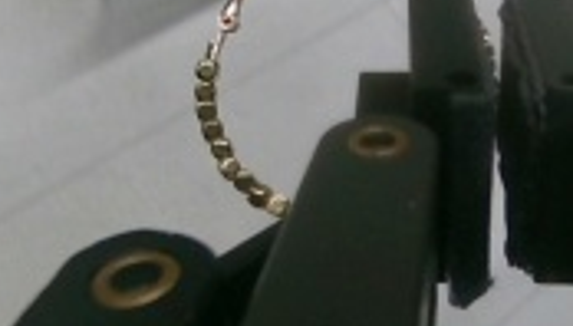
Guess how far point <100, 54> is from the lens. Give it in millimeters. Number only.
202

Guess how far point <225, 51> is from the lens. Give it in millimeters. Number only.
202

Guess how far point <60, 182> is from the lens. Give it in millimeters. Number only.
190

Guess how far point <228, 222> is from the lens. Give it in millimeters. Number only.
186

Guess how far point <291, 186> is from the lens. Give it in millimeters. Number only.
189

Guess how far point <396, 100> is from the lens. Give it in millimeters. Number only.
96

